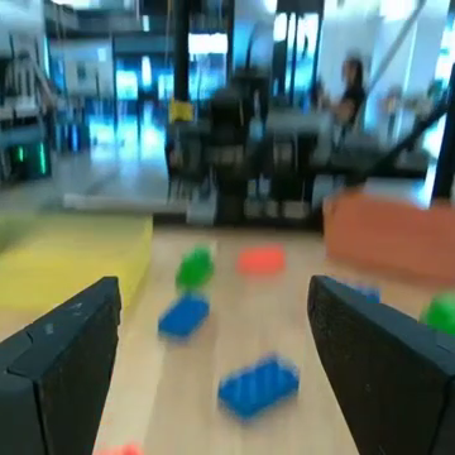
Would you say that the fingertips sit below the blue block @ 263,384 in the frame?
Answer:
No.
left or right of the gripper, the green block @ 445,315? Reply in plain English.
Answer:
To grasp the green block @ 445,315, the jaws have to slide right.
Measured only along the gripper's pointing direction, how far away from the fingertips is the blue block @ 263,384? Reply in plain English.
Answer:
The approach depth from the fingertips to the blue block @ 263,384 is about 0.173 m.
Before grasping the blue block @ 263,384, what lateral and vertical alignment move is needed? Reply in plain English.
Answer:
To line the gripper up with the blue block @ 263,384, it should move 0.059 m to the right and 0.174 m down.
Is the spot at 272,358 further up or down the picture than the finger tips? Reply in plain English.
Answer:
The spot at 272,358 is further down in the picture.
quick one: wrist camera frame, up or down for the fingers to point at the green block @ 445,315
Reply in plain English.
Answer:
Seen from the hand camera, aiming at the green block @ 445,315 calls for a shift down.
